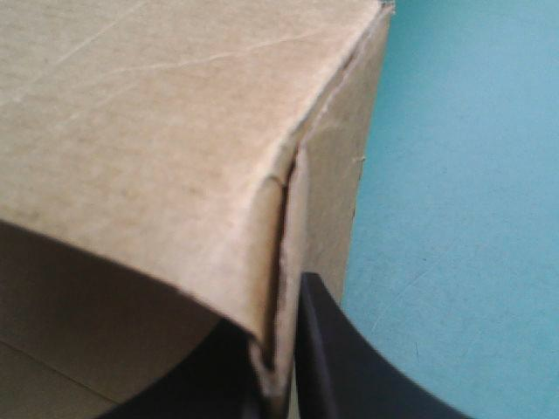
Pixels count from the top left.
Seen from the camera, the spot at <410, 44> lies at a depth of 37 cm.
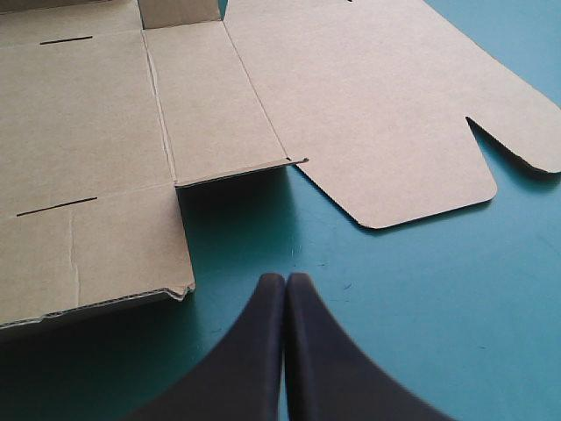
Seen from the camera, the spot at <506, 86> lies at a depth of 33 cm.
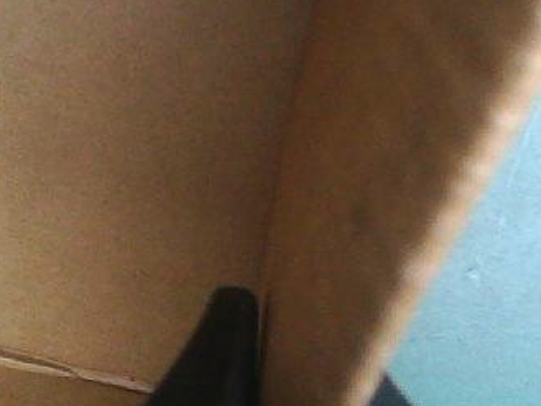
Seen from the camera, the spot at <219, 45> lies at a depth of 19 cm.
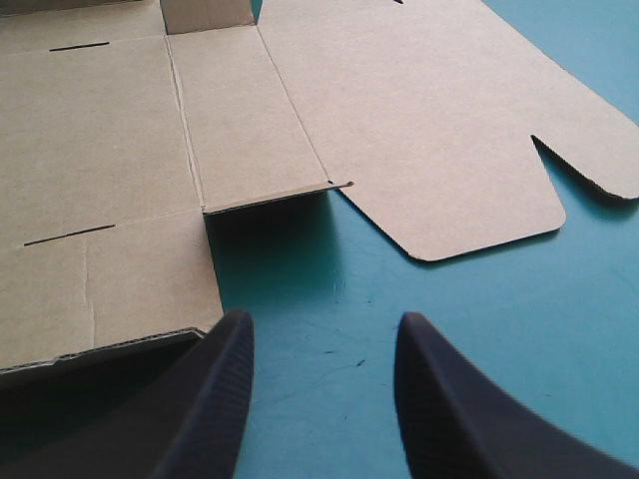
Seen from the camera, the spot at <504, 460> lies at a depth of 6 cm.
